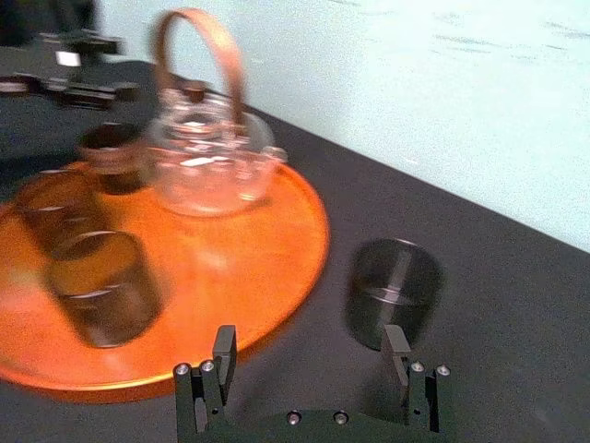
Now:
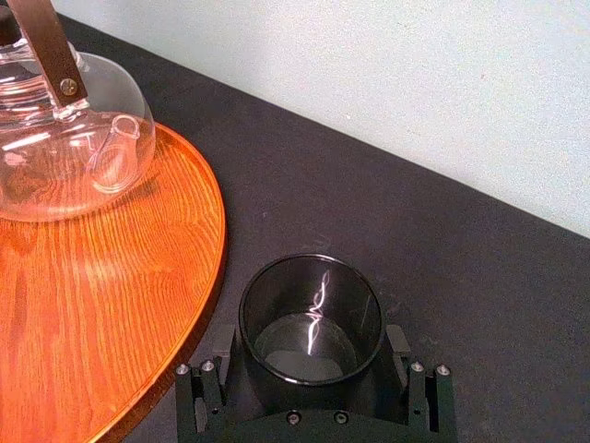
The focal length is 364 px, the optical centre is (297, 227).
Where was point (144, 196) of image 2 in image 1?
[264, 207]
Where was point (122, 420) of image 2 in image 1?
[268, 329]
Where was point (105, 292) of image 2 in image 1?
[244, 262]
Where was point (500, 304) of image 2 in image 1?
[528, 296]
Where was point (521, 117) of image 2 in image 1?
[548, 164]
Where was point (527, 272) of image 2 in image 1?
[553, 278]
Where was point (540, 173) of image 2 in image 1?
[566, 207]
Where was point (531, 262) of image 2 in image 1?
[556, 272]
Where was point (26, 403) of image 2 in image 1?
[204, 319]
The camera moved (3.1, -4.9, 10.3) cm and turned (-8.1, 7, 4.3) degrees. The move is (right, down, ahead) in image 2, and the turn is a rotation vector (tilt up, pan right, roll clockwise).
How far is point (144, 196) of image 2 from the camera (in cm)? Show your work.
Match in image 1: (264, 207)
Lens distortion: small
Corrected for the turn = (264, 207) rotated by (8.1, -7, -4.3) degrees = (214, 158)
Parallax in x = 214 - 144 = 70 px
Pixels from centre = 214 - 297 = -83 px
Depth = (focal length · move right - pixels from centre · move ahead) / parallax = (364 · 3.1 - (-83) · 10.3) / 70 = (1128.4 - (-854.9)) / 70 = 1983.3 / 70 = 28.3 cm
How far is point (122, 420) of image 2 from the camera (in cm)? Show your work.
Match in image 1: (268, 329)
Lens distortion: small
Corrected for the turn = (268, 329) rotated by (8.1, -7, -4.3) degrees = (230, 280)
Parallax in y = 280 - 420 = -140 px
Pixels from centre = 280 - 227 = 53 px
Depth = (focal length · move down - pixels from centre · move ahead) / parallax = (364 · (-4.9) - 53 · 10.3) / (-140) = (-1783.6 - 545.9) / (-140) = -2329.5 / (-140) = 16.6 cm
